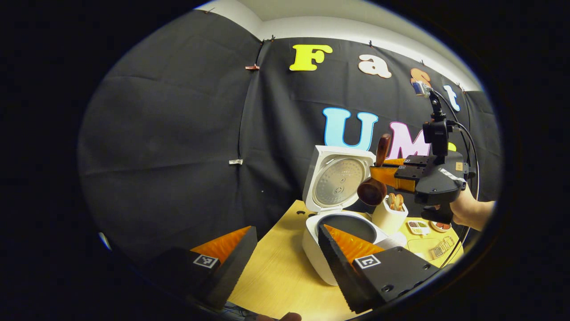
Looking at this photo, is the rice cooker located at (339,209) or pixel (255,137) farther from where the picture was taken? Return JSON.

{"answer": "pixel (255,137)"}

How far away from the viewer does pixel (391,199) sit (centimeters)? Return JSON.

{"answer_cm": 49.5}

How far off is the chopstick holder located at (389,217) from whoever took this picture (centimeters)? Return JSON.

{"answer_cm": 45.7}

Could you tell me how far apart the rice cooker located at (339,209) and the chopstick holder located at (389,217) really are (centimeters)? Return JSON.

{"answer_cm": 25.5}

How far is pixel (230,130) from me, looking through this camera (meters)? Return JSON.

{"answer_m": 0.798}

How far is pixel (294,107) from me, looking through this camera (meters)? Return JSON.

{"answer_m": 0.831}

